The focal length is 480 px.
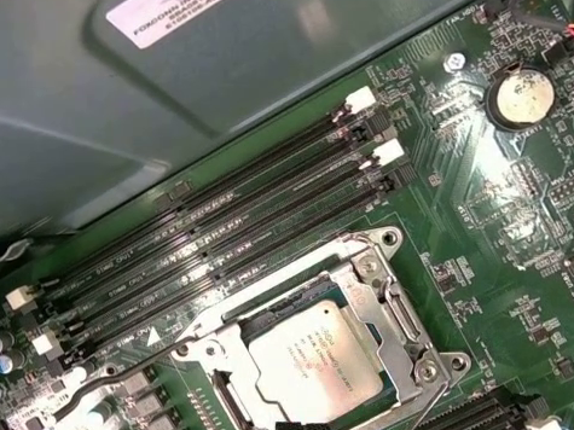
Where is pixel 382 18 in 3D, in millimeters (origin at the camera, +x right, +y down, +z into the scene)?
(29, -60, 152)

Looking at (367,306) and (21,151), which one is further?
(367,306)

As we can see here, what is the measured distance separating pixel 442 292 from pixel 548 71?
0.297 feet

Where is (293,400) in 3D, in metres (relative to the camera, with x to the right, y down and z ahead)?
(0.002, 0.072, 0.182)

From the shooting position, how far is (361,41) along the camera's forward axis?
164mm

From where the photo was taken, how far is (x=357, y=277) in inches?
7.14

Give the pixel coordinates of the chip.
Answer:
[316, 360]

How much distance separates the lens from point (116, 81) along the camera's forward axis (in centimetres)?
9.4

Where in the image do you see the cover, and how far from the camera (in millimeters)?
(400,312), 181 millimeters

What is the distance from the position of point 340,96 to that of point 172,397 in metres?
0.138

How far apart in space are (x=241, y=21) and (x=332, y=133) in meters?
0.090

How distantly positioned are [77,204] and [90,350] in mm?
62

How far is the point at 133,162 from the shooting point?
0.155 m

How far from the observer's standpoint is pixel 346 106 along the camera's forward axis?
0.571ft

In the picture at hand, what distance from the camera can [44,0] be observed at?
0.198ft

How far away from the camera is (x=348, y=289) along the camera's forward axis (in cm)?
18.0

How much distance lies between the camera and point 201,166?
0.189 metres

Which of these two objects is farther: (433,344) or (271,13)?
(433,344)

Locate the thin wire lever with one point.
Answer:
[413,425]
